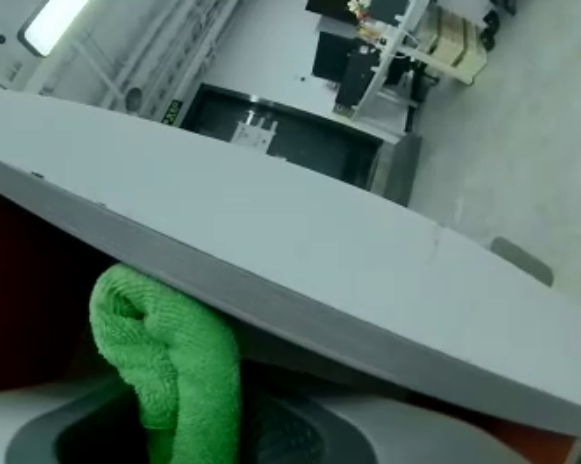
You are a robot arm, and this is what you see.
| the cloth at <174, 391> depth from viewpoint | 0.2 ft |
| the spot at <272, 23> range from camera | 10.9 ft |
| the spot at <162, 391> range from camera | 0.2 ft |
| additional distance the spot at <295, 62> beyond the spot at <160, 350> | 10.4 ft |
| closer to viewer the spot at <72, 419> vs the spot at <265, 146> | the spot at <72, 419> |
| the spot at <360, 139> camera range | 10.5 ft |
